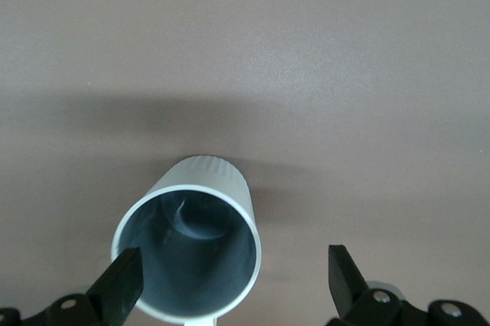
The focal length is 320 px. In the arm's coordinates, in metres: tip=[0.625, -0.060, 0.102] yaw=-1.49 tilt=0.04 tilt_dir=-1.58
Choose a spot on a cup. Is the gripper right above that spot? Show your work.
Cup: pixel (193, 246)
Spot straight below the gripper: (237, 193)
Offset right in the image ≈ -0.035 m
Offset up in the image ≈ -0.035 m
Image right, in the arm's axes = (cos(yaw), sin(yaw)) = (cos(-1.49), sin(-1.49)) = (0.081, -0.997)
Image up, in the arm's axes = (-sin(yaw), cos(yaw)) = (0.997, 0.081)
Move = offset right × image right + offset up × image up = -0.035 × (0.081, -0.997) + (-0.035) × (0.997, 0.081) = (-0.038, 0.032) m
Target = tip + move = (0.625, -0.060) + (-0.038, 0.032) = (0.587, -0.028) m
Length of the move = √((-0.038)² + 0.032²) = 0.050 m
Lined up (within 0.02 m)? 0.050 ≥ 0.02, so no
